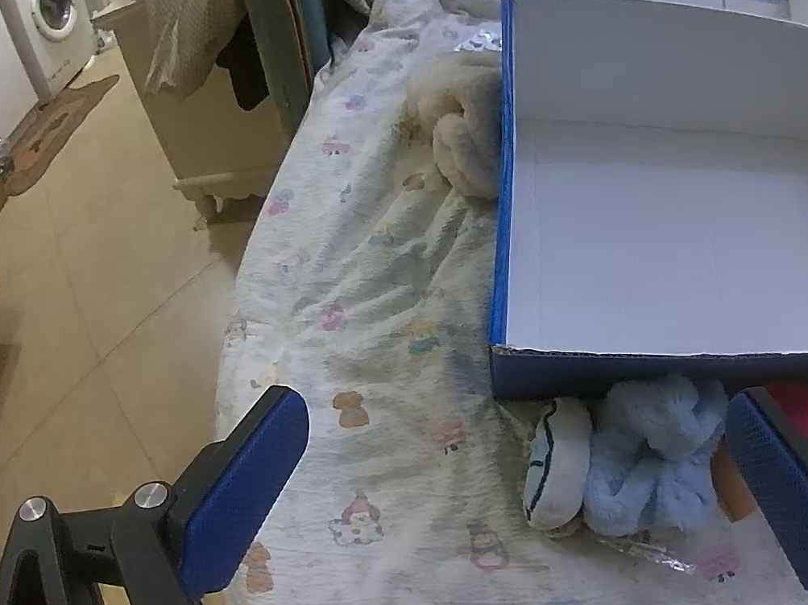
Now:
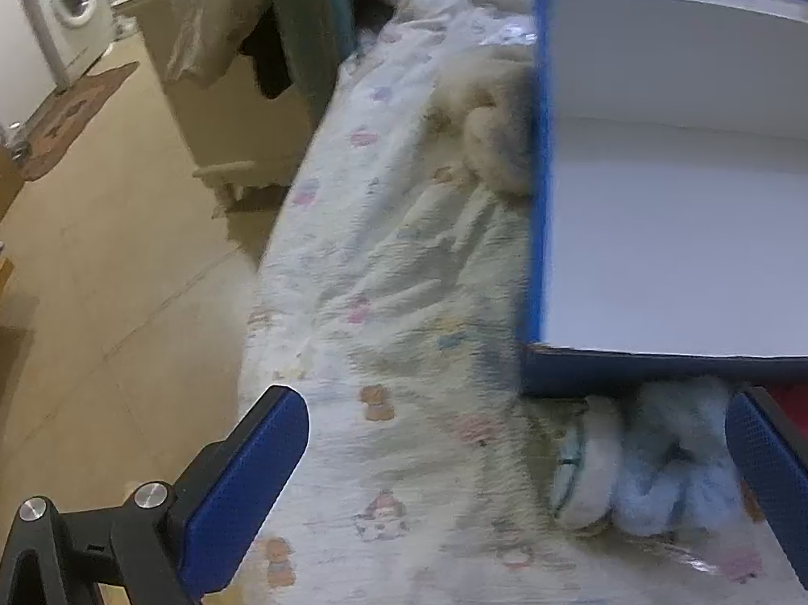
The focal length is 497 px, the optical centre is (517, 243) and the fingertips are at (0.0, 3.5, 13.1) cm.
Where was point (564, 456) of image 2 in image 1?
[534, 457]
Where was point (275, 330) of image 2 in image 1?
[250, 338]
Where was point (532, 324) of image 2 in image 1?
[497, 327]
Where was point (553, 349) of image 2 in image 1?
[517, 351]
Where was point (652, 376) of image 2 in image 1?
[621, 375]
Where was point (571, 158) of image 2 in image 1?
[541, 161]
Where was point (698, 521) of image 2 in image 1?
[670, 520]
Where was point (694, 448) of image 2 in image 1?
[662, 446]
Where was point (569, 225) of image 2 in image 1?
[537, 227]
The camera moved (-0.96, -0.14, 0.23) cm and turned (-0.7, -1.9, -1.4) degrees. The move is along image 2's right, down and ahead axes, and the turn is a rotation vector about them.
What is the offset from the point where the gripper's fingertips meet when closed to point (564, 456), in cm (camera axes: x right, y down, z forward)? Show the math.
Match in image 1: (534, 457)
Lens distortion: too large to triangulate
Depth ~ 21.9 cm
Right of the camera ~ 2.2 cm
Down from the camera ~ 10.1 cm
Offset = (right, down, depth) - fingertips = (2.2, 10.1, 21.9) - (0.0, 3.5, 13.1) = (2.2, 6.6, 8.8) cm
Would the fingertips close on that exact spot? no
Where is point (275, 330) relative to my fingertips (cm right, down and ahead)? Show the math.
Match in image 1: (250, 338)
Lens distortion: too large to triangulate
Depth ~ 31.1 cm
Right of the camera ~ -16.7 cm
Down from the camera ~ 6.0 cm
Offset = (right, down, depth) - fingertips = (-16.7, 6.0, 31.1) - (0.0, 3.5, 13.1) = (-16.7, 2.5, 18.0) cm
Would the fingertips close on that exact spot? no
